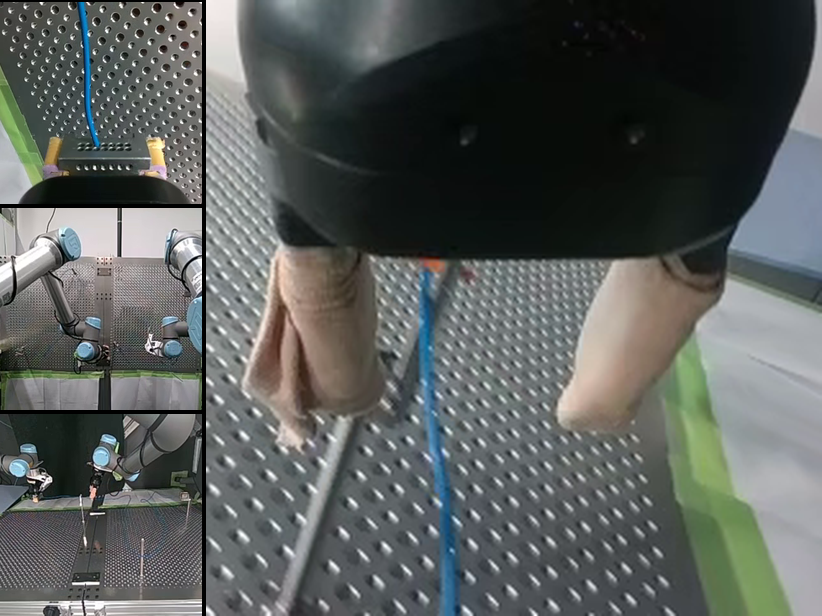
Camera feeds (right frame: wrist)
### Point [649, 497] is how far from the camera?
0.456 meters

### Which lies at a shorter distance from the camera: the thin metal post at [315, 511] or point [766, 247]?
the thin metal post at [315, 511]

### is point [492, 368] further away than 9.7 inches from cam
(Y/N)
Y

